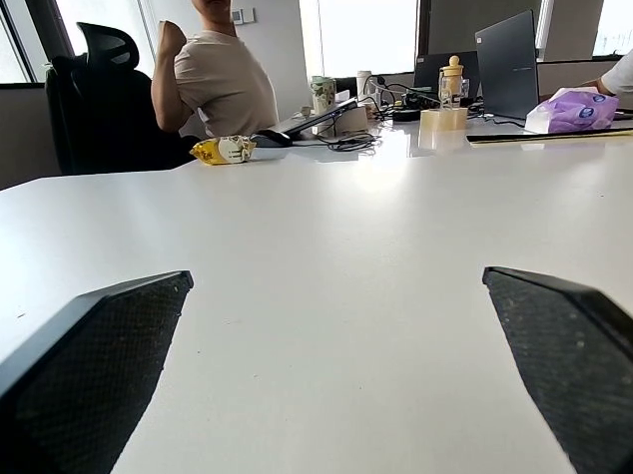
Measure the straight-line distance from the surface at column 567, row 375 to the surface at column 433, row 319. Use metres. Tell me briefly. Straight line: 0.091 m.
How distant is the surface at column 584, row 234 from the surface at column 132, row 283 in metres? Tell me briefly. 0.276 m
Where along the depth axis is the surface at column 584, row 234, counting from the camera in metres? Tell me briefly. Around 0.212 m.
